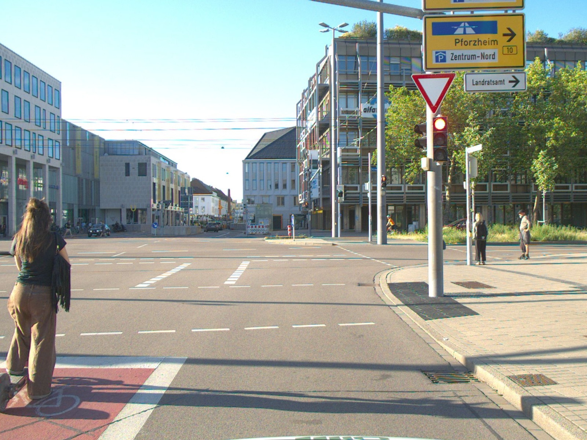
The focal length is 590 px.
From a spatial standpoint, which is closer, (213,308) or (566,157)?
(213,308)

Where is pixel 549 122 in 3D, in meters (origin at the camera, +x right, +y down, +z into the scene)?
(23.97, -8.70, 54.86)

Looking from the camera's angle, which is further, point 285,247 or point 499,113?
point 499,113

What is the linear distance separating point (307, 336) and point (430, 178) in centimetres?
6270

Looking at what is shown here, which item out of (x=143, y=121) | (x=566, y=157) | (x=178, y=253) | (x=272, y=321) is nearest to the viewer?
(x=272, y=321)

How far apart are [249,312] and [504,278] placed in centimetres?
720

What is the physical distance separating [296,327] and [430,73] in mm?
5608

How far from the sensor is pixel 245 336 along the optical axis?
7.66 meters

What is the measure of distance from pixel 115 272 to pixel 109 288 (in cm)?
427

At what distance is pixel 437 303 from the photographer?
10.3 meters

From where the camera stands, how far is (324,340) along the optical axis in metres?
7.32

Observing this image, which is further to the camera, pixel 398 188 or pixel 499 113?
pixel 398 188

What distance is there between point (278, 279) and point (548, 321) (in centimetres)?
728

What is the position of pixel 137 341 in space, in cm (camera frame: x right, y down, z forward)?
(-190, 142, 727)

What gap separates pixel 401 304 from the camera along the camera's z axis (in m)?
10.3

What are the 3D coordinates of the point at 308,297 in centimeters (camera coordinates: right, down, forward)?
(28, 141, 1127)

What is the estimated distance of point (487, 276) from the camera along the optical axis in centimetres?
1454

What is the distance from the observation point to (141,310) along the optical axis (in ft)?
32.0

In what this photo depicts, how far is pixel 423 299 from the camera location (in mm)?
10914

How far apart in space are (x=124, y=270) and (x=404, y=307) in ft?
32.5

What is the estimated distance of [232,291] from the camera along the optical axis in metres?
12.2

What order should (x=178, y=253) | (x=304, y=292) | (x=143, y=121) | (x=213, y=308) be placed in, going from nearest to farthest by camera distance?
(x=213, y=308) → (x=304, y=292) → (x=178, y=253) → (x=143, y=121)

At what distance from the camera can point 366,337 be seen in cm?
762
